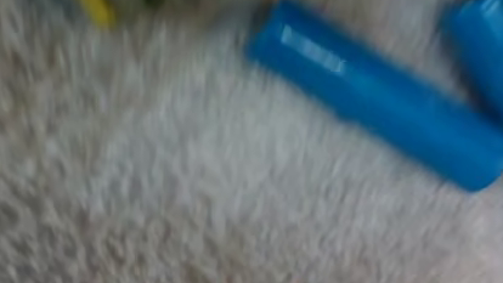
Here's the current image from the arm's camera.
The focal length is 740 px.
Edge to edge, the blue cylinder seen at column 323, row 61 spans 1.6 cm.
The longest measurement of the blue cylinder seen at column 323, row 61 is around 6.4 cm.
